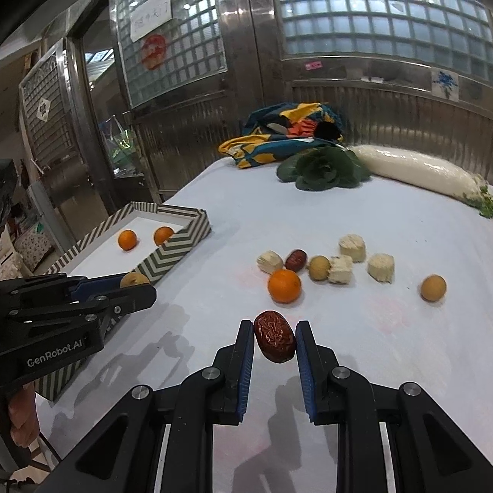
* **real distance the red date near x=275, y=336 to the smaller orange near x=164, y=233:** 253mm
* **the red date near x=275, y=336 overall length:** 28mm
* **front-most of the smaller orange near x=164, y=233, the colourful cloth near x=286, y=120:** The smaller orange
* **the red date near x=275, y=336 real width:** 18mm
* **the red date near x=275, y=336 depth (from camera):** 112mm
